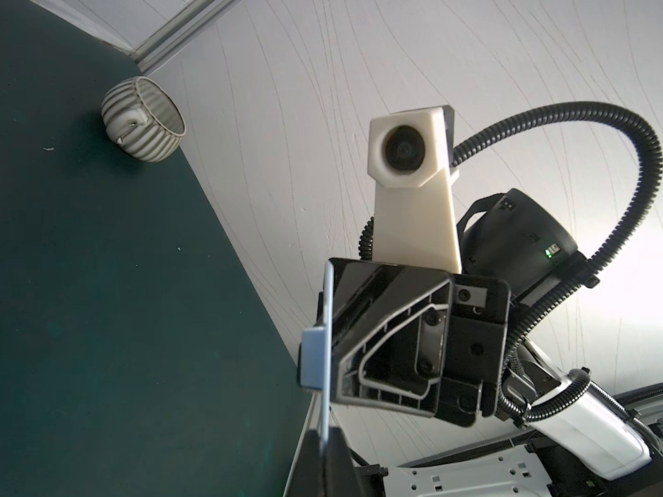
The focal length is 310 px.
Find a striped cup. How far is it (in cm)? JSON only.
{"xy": [143, 121], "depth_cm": 40.5}
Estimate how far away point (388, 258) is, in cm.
17.8
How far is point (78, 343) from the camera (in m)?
0.28
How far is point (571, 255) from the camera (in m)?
0.19
